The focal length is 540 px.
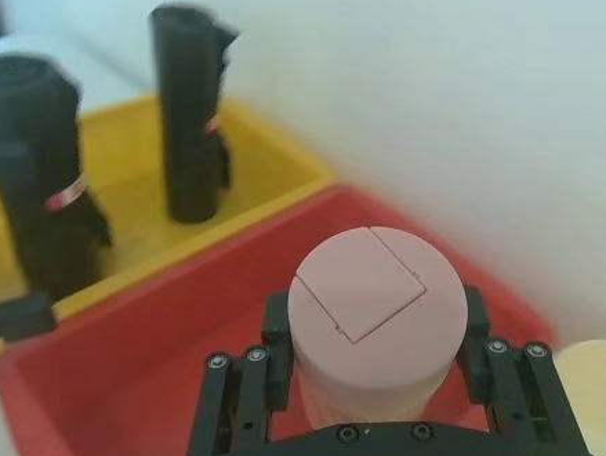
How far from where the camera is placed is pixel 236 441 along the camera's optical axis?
5.22 inches

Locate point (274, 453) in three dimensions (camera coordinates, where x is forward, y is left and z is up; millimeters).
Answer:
(114, 6, -47)

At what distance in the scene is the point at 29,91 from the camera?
0.26 meters

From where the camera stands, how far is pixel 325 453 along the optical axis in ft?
0.37

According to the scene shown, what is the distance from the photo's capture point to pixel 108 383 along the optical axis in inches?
12.34

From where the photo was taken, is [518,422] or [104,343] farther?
[104,343]

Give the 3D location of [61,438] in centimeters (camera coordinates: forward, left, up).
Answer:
(23.7, 10.0, -8.7)

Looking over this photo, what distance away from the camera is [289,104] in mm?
446

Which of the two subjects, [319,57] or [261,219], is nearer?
[261,219]

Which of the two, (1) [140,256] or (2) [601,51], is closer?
(2) [601,51]

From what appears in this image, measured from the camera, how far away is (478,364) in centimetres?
14.7

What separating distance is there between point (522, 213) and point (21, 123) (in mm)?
286

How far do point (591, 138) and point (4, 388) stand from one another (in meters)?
0.31

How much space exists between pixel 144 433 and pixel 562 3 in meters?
0.32

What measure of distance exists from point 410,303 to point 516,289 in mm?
242

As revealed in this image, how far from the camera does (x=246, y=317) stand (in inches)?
14.38

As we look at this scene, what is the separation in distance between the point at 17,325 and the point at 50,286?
0.17 meters

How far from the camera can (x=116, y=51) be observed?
61.0 cm

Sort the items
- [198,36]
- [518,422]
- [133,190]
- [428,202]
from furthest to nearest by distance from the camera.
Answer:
[133,190]
[428,202]
[198,36]
[518,422]

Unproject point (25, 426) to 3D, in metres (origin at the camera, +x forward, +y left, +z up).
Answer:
(0.240, 0.115, -0.083)

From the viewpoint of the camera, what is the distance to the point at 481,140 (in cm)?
33.9

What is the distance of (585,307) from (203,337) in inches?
9.49

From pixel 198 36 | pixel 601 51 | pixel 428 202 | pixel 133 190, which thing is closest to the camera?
pixel 601 51
